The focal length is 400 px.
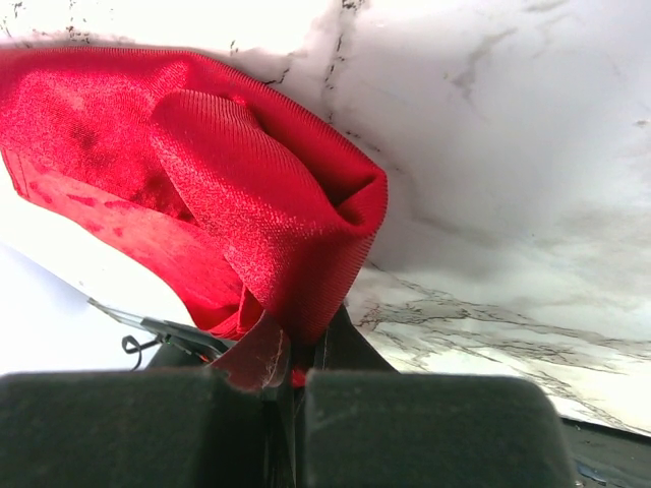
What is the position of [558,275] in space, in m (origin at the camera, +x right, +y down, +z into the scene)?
(0.062, 0.008, 0.106)

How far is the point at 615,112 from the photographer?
67 millimetres

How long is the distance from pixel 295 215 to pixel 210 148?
0.079ft

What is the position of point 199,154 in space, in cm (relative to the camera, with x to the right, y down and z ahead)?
(-2.8, -2.0, 8.6)

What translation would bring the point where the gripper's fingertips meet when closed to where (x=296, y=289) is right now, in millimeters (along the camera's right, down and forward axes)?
(-1, -10, -56)

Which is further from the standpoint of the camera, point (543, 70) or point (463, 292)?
point (463, 292)

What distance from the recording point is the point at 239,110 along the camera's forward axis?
0.303 ft

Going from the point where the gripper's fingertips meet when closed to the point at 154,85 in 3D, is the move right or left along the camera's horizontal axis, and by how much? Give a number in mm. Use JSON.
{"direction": "left", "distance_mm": 41}

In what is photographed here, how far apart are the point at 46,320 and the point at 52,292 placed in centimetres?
4.6

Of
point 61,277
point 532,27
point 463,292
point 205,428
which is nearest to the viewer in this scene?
point 205,428

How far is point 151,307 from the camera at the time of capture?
1.492ft

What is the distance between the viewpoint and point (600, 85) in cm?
6.5

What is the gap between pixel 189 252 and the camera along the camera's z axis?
21.6cm

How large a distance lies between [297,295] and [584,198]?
0.066 meters

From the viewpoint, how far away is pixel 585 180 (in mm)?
80

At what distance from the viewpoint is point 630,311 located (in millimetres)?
105

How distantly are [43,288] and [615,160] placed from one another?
2.499 feet

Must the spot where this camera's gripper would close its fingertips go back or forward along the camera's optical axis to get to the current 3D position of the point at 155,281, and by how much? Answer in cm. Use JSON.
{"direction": "forward", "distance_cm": 18.2}

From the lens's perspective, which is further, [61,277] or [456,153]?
[61,277]

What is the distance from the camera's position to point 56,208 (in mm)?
252

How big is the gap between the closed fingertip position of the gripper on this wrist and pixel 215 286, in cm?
11.3

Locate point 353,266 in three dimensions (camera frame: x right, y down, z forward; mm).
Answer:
(6, 5, 93)

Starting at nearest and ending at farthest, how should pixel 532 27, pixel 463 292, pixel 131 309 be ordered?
pixel 532 27
pixel 463 292
pixel 131 309

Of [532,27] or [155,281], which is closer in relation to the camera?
[532,27]

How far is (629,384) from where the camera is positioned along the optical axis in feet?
0.444

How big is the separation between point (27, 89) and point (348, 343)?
0.437 feet
